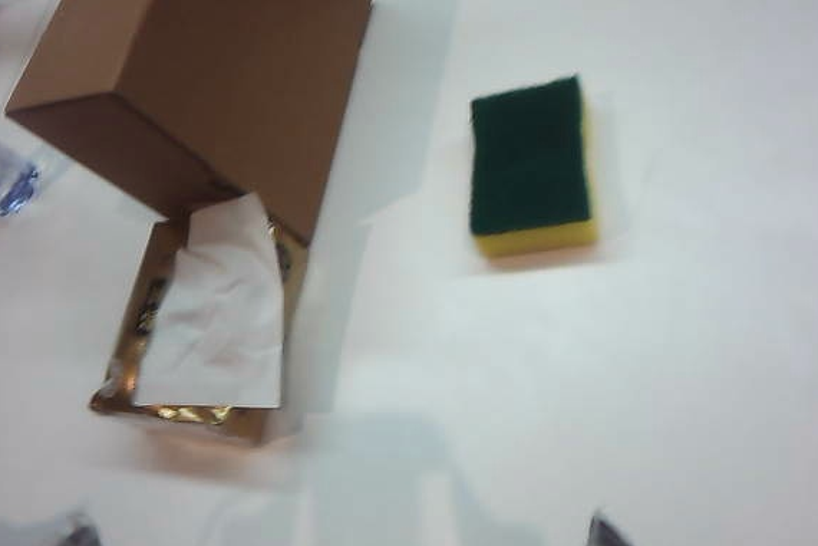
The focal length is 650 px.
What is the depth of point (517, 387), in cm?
35.9
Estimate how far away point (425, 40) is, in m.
0.51
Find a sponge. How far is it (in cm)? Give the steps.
Location: (531, 196)
Edge pixels: (474, 173), (584, 161)
Size in the image = sqrt((584 - 474)^2 + (173 - 161)^2) = 111 px
Actual size: about 6.5 cm
Distance from the camera = focal length * actual size / size in the image = 650 * 6.5 / 111 = 38.1 cm
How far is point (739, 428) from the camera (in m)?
0.31
